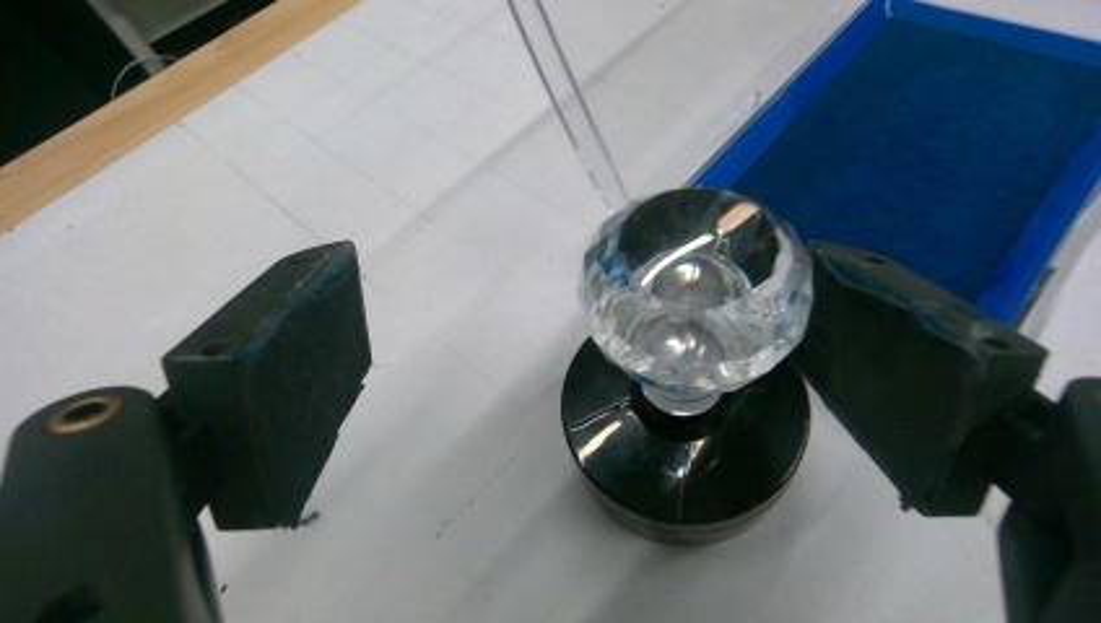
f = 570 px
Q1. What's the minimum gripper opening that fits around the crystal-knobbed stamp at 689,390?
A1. Around 4.7 centimeters across.

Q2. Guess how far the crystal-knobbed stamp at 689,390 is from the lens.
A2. Approximately 8.7 centimeters.

